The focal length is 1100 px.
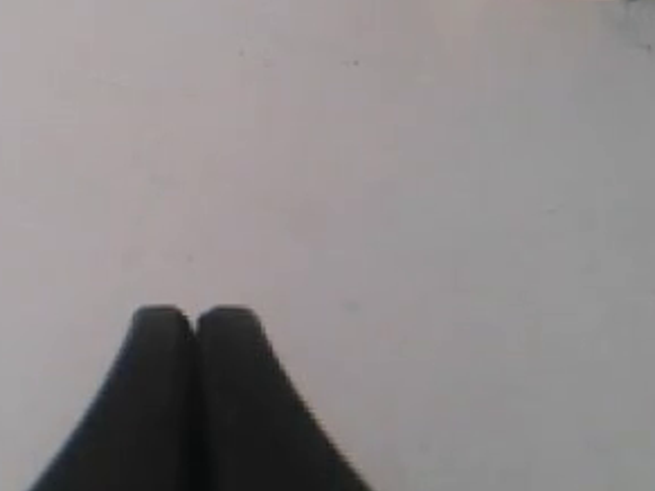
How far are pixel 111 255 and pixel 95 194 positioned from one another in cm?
2.8

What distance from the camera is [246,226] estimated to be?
38.4 cm

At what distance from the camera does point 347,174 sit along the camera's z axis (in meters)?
0.413

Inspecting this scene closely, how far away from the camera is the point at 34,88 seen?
409 mm

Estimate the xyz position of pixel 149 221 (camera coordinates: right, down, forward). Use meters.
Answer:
(-0.060, -0.007, 0.376)

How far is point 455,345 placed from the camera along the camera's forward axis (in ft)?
1.214

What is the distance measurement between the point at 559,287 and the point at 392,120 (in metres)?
0.091

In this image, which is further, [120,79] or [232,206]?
[120,79]

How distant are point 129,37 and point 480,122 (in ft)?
0.477

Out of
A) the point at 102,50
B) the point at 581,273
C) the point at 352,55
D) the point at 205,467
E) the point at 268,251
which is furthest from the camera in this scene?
the point at 352,55

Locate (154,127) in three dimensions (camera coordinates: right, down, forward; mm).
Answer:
(-64, -43, 409)

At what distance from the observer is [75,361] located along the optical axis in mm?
331

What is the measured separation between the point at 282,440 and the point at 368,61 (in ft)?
1.254

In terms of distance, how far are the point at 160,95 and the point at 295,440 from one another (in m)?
0.342

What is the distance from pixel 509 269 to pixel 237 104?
0.118 meters

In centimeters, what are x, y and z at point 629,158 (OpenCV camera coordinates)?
(11.7, -3.5, 45.4)

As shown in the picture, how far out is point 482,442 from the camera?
0.347 metres

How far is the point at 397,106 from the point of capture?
44.6cm

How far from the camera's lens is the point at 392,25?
1.583ft

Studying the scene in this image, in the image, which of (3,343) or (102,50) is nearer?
(3,343)

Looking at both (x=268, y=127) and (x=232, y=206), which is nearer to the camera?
(x=232, y=206)

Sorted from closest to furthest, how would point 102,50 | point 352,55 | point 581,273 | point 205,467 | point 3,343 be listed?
point 205,467 → point 3,343 → point 581,273 → point 102,50 → point 352,55

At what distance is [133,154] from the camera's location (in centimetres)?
39.6
